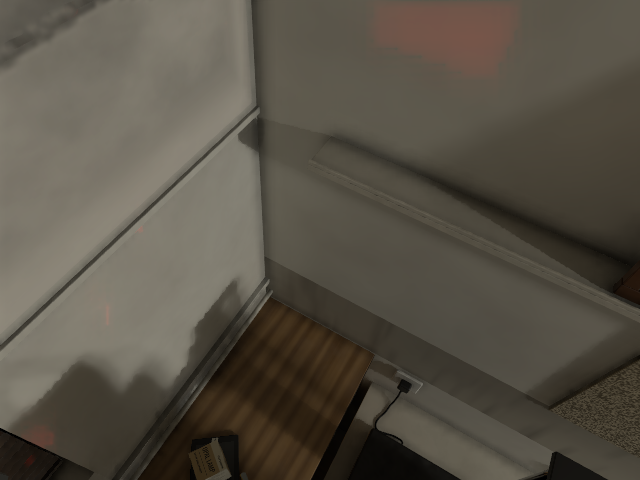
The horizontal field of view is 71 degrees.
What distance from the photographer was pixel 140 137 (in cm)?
58.4

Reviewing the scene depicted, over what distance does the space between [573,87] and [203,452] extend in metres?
1.019

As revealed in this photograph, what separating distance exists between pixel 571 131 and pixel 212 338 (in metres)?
0.950

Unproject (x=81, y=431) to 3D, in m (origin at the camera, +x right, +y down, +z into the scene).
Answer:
(-0.429, 0.344, 0.805)

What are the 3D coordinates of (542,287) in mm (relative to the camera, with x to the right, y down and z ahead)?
(400, 85, 805)

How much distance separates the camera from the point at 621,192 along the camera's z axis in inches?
23.83

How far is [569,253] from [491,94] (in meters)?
0.277

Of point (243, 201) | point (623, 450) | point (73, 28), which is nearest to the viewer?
point (73, 28)

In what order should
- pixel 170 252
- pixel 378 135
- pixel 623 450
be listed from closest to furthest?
1. pixel 378 135
2. pixel 170 252
3. pixel 623 450

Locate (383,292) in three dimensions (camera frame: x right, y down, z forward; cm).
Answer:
(15.4, 12.7, 108.3)

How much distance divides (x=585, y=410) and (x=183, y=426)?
980 millimetres

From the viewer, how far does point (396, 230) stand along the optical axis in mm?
896

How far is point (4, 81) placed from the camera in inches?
15.66

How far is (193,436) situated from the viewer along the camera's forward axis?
1.182 meters

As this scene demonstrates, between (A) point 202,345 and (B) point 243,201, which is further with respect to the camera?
(A) point 202,345

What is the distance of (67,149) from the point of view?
0.490m

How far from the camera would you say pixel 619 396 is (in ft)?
2.933

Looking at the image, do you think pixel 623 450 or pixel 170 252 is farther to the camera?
pixel 623 450

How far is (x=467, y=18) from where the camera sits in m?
0.547

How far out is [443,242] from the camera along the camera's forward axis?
85.2 cm

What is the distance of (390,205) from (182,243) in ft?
1.270

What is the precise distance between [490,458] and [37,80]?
4.953 ft

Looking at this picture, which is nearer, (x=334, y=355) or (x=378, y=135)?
(x=378, y=135)
